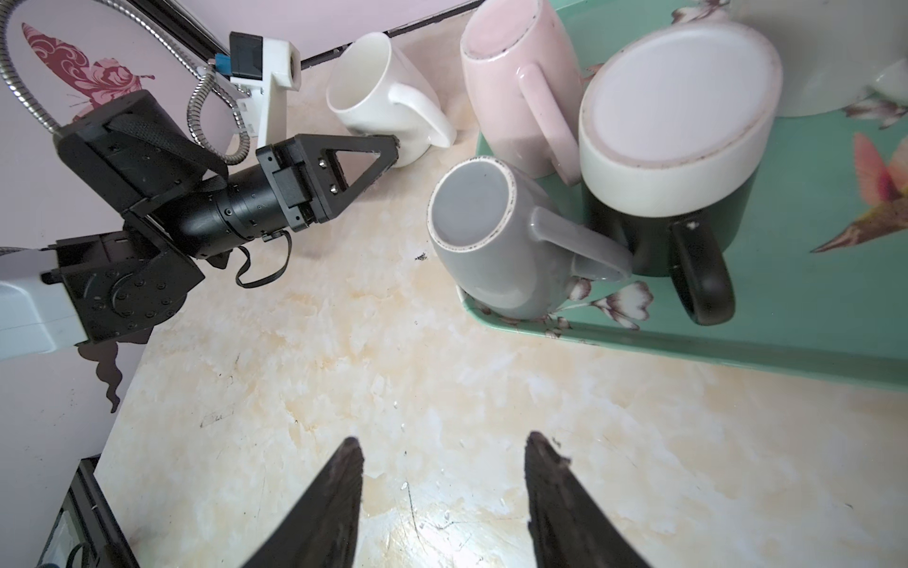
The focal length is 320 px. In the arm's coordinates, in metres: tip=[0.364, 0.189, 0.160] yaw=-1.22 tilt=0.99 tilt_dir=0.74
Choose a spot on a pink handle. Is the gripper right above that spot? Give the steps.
Pink handle: at (531, 79)
Spot straight below the gripper: (546, 433)
Error right in the picture ≈ 0.037 m, ignoring height (the point only appears left of the landing spot because of the viewpoint)
Error up in the picture ≈ 0.181 m
Picture right, in the arm's axes = (cos(yaw), sin(yaw)) = (cos(-1.22), sin(-1.22)) = (0.344, -0.939)
Picture up, in the arm's axes = (-sin(yaw), cos(yaw)) = (0.939, 0.344)
Move = error right × picture right + error up × picture up = 0.037 × (0.344, -0.939) + 0.181 × (0.939, 0.344) = (0.183, 0.028) m
New position = tip + move = (0.364, 0.189) + (0.183, 0.028) = (0.547, 0.217) m
Distance to move = √(0.183² + 0.028²) = 0.185 m
Lined up (within 0.02 m)? 0.185 ≥ 0.02, so no
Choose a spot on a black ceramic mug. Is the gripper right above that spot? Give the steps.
Black ceramic mug: at (682, 97)
Spot straight below the gripper: (546, 433)
Error right in the picture ≈ 0.094 m
Error up in the picture ≈ 0.118 m
Picture right, in the arm's axes = (cos(yaw), sin(yaw)) = (cos(-1.22), sin(-1.22)) = (0.344, -0.939)
Picture up, in the arm's axes = (-sin(yaw), cos(yaw)) = (0.939, 0.344)
Move = error right × picture right + error up × picture up = 0.094 × (0.344, -0.939) + 0.118 × (0.939, 0.344) = (0.143, -0.048) m
New position = tip + move = (0.364, 0.189) + (0.143, -0.048) = (0.507, 0.141) m
Distance to move = √(0.143² + (-0.048)²) = 0.151 m
Lined up (within 0.02 m)? 0.151 ≥ 0.02, so no
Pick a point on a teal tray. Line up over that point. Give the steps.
Teal tray: at (818, 322)
Spot straight below the gripper: (546, 433)
Error right in the picture ≈ 0.145 m
Error up in the picture ≈ 0.049 m
Picture right, in the arm's axes = (cos(yaw), sin(yaw)) = (cos(-1.22), sin(-1.22)) = (0.344, -0.939)
Picture up, in the arm's axes = (-sin(yaw), cos(yaw)) = (0.939, 0.344)
Move = error right × picture right + error up × picture up = 0.145 × (0.344, -0.939) + 0.049 × (0.939, 0.344) = (0.096, -0.119) m
New position = tip + move = (0.364, 0.189) + (0.096, -0.119) = (0.460, 0.070) m
Distance to move = √(0.096² + (-0.119)²) = 0.153 m
Lined up to begin with (within 0.02 m)? 0.153 ≥ 0.02, so no
